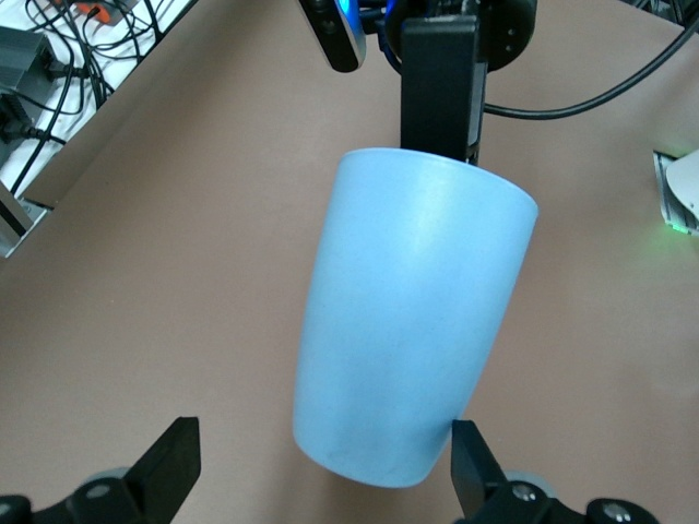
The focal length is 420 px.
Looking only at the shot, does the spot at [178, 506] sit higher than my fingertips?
no
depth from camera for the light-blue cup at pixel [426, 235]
5.3 inches
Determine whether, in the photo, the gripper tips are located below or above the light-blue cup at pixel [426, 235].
below
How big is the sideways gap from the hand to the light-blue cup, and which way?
1.3 inches right
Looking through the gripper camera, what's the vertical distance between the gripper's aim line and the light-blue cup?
2.9 inches up
